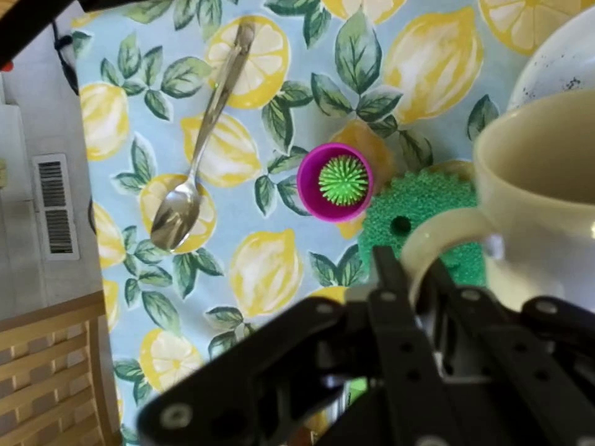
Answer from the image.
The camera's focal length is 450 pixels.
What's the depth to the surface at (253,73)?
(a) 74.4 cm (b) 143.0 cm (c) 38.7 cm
(c)

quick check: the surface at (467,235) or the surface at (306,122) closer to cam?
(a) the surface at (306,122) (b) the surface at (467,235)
(b)

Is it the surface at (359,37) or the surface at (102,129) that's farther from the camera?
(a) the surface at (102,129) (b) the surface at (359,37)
(a)

